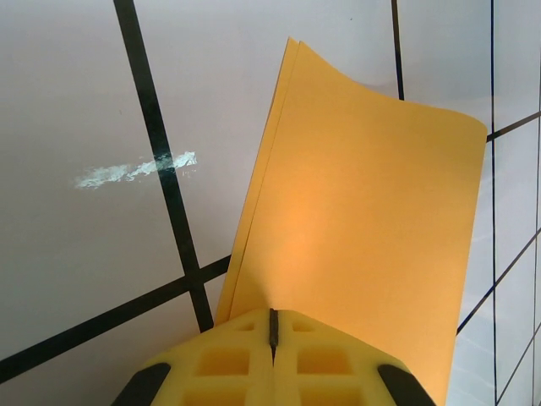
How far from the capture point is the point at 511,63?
0.207 m

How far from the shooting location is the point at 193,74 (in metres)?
0.076

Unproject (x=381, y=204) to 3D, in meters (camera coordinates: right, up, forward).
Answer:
(0.039, 0.000, 0.115)

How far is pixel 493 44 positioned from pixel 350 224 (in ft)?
0.517

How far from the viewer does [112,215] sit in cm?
6.7

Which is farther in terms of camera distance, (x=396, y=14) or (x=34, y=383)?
(x=396, y=14)

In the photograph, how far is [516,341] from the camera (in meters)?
0.267

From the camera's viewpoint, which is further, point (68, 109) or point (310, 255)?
point (310, 255)

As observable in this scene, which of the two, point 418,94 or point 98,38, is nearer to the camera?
point 98,38

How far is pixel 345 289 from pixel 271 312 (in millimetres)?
33

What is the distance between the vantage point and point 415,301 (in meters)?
0.120

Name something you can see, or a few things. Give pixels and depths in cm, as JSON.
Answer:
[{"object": "white scuff", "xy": [136, 169], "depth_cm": 7.0}]

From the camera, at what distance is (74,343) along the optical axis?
65mm

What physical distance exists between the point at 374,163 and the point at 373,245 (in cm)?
2.8

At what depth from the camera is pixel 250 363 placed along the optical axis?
6.5cm

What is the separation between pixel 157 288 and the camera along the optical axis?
75 millimetres

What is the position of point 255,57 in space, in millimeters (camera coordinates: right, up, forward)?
(-3, 38, 86)

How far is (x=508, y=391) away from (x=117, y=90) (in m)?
0.344
